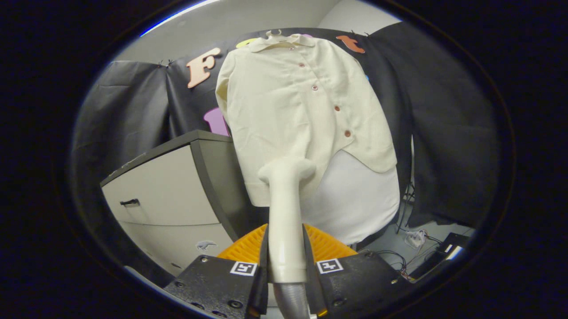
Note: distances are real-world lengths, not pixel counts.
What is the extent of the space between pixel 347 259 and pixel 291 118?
12.49 inches

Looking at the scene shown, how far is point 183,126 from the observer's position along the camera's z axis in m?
0.66

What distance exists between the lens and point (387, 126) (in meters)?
0.34

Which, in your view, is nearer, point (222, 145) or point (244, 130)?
point (222, 145)

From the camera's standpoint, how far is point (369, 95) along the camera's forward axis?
0.33 metres

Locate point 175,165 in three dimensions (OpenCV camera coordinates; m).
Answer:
(-0.178, 0.000, 0.183)

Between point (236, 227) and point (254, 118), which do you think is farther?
point (254, 118)

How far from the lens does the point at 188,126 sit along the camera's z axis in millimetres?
669

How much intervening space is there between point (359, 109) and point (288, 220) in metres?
0.37

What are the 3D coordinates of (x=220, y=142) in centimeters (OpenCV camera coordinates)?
(-13.7, -5.4, 27.7)

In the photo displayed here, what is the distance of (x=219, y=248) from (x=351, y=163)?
1.221 ft

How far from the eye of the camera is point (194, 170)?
0.625ft

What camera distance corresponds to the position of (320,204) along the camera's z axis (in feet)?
1.09

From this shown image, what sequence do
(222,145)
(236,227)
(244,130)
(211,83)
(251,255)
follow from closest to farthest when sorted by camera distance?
(251,255)
(236,227)
(222,145)
(244,130)
(211,83)

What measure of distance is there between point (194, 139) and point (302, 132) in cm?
22.5

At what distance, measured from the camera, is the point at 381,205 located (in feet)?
1.14

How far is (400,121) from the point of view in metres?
0.69
